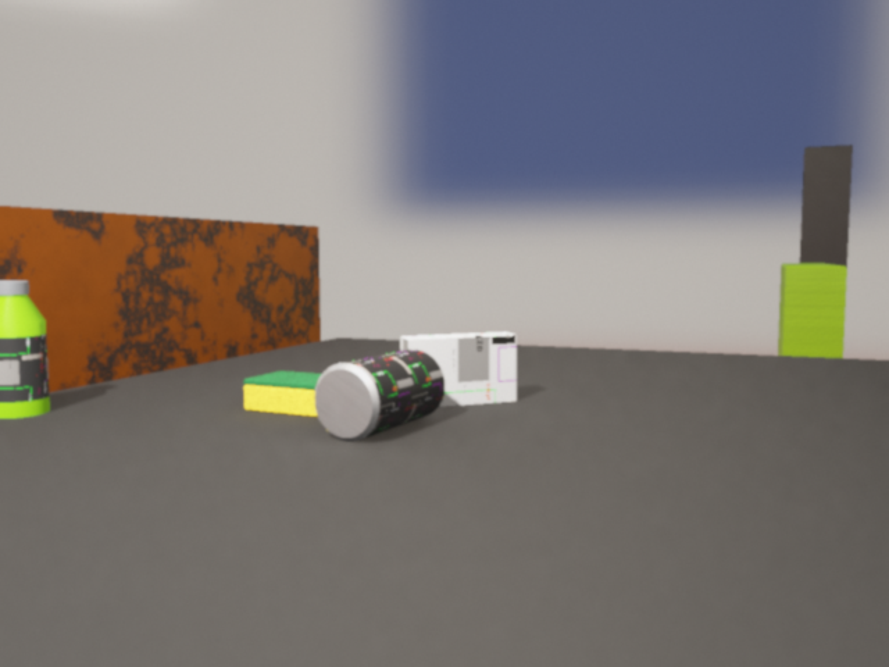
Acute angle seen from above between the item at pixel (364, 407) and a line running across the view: 62 deg
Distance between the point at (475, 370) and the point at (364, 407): 8 inches
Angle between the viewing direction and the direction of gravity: 84 deg
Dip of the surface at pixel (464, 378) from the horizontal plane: 90 deg
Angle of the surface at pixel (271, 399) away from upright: 0 deg
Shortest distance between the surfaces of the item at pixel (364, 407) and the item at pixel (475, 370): 1 inch
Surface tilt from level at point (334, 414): 90 deg
